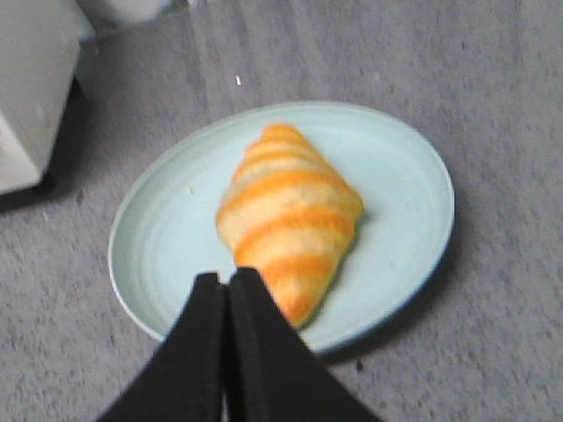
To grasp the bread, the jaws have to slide right.
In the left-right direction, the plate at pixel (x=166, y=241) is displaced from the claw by 4 cm left.
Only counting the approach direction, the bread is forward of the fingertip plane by 19 cm.
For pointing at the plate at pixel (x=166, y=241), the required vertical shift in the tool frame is down.
